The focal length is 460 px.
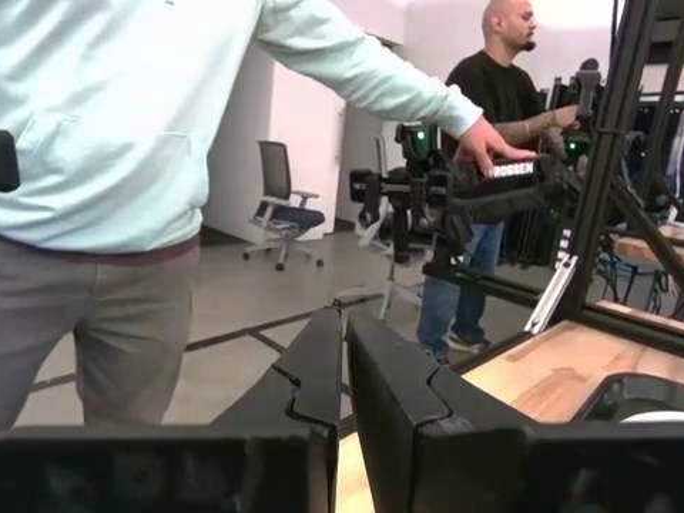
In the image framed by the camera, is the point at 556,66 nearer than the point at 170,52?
No

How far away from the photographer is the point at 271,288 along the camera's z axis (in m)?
3.336

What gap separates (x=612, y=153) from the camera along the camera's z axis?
71.9 centimetres

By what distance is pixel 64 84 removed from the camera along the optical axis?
47.0 centimetres

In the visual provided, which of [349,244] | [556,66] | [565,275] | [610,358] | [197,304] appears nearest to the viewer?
[610,358]

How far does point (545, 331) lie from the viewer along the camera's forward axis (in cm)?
72.4

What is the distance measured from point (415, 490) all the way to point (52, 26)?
0.554 m

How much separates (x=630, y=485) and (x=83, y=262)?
2.051 feet

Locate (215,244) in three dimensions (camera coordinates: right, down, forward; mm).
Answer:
(-1211, -117, 4389)

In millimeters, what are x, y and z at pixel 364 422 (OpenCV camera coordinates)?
(4, 32, 89)

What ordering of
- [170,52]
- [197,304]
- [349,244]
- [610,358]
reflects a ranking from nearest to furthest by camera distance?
[170,52]
[610,358]
[197,304]
[349,244]

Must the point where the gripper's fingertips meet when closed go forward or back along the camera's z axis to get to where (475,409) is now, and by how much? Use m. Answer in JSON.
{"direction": "back", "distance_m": 0.047}

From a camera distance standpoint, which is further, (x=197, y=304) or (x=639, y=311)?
(x=197, y=304)

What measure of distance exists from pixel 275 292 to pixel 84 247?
275.3 centimetres

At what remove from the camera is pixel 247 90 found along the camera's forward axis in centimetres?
422.5

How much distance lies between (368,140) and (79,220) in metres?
4.808

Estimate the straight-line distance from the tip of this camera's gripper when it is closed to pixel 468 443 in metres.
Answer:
0.065

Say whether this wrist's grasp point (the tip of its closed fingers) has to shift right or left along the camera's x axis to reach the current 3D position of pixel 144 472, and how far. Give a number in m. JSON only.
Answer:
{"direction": "left", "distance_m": 0.018}

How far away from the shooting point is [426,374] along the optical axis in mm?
73

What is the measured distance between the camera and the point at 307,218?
3706 millimetres

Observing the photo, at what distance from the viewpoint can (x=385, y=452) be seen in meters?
0.075

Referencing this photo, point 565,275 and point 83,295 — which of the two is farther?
point 565,275

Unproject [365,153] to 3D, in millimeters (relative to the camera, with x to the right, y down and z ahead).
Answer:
(249, -1137, 5151)

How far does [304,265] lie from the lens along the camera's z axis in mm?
3971

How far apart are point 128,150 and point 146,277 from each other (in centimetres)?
18.5

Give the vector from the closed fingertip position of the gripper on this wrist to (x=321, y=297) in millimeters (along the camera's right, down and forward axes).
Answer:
(-153, 265, 3160)

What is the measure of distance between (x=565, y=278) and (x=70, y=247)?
71.0 centimetres
